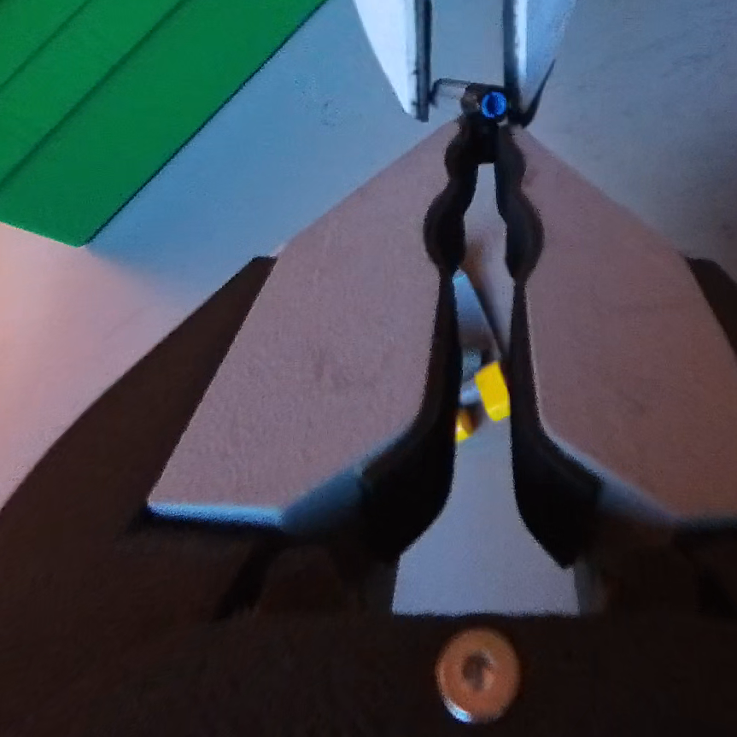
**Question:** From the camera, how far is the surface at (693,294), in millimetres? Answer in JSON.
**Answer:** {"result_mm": 84}

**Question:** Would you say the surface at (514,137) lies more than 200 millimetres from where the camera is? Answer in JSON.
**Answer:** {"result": false}

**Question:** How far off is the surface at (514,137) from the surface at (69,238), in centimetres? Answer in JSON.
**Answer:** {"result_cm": 28.2}

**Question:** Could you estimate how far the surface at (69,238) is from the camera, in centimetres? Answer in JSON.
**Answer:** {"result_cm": 34.5}

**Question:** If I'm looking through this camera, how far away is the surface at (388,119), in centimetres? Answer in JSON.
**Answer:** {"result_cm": 26.2}

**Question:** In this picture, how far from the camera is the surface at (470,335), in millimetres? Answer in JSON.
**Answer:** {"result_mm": 213}

